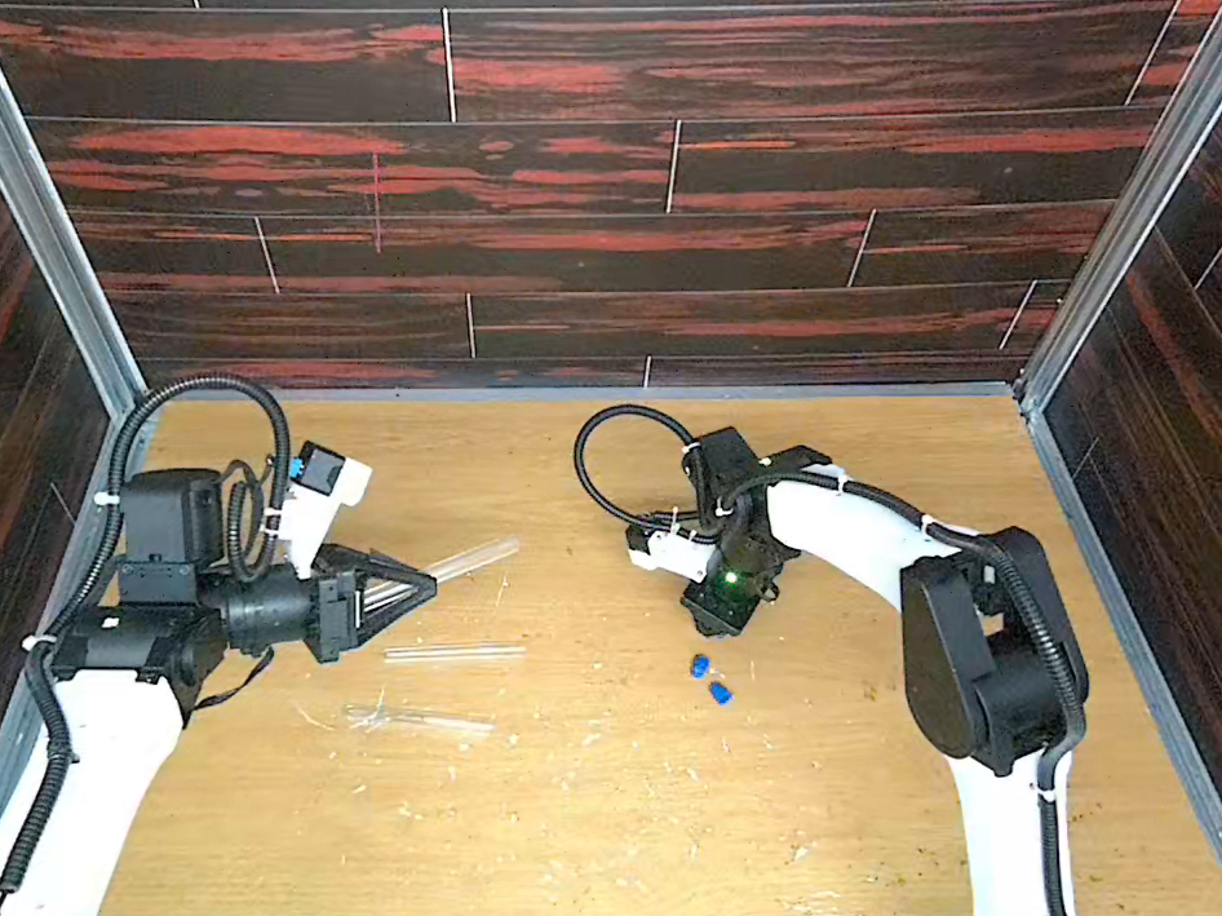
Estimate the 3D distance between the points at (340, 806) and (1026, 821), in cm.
58.3
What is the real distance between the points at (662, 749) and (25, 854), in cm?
60.4
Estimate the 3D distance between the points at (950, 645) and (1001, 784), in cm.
10.0
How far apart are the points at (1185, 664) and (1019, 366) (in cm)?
42.9
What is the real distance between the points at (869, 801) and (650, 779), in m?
0.207
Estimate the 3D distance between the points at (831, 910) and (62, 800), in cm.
64.7
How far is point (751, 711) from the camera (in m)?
0.945
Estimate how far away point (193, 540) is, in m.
0.617
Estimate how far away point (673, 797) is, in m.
0.895
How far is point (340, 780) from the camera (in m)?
0.903
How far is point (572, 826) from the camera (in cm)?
88.0
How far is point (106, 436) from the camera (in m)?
1.235
